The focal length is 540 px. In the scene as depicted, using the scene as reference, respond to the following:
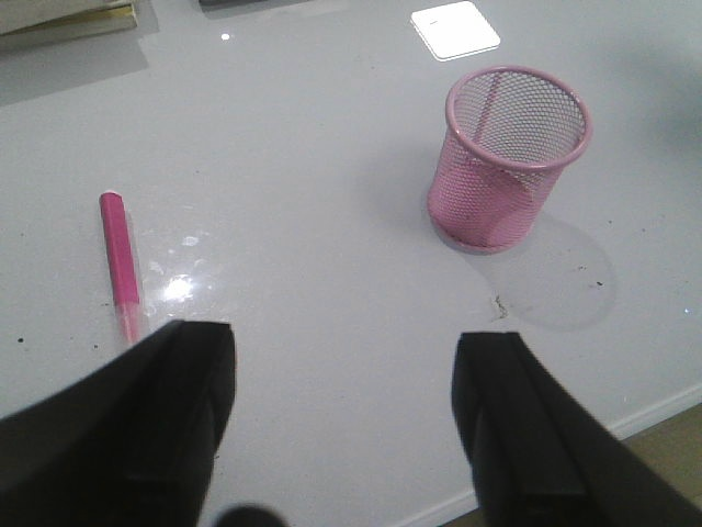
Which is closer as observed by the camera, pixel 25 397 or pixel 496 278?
pixel 25 397

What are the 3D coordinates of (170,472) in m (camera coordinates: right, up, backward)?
(-0.025, -0.032, -0.075)

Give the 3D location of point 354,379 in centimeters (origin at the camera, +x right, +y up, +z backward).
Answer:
(0.2, -8.9, -34.1)

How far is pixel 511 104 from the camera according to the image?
0.37 meters

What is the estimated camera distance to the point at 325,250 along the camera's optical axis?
39.1cm

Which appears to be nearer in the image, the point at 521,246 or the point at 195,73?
the point at 521,246

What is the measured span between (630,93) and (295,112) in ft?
0.99

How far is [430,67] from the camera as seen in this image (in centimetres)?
50.1

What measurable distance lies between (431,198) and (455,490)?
19.6cm

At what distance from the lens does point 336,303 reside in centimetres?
36.9

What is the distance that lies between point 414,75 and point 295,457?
1.124 feet

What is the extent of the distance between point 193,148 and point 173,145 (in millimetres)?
16

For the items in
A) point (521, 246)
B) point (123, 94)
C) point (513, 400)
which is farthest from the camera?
point (123, 94)

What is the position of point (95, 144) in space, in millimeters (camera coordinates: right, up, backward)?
(-207, 77, -439)

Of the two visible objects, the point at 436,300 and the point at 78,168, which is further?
the point at 78,168

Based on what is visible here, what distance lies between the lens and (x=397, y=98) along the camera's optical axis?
1.568 ft

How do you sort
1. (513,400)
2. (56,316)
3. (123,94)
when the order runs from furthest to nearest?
(123,94) → (56,316) → (513,400)

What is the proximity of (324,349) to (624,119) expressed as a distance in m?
0.33

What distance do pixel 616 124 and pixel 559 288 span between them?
180mm

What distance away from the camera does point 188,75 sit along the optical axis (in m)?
0.48

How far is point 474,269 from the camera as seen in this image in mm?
386

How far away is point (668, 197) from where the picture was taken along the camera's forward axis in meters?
0.43

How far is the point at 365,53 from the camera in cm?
50.9
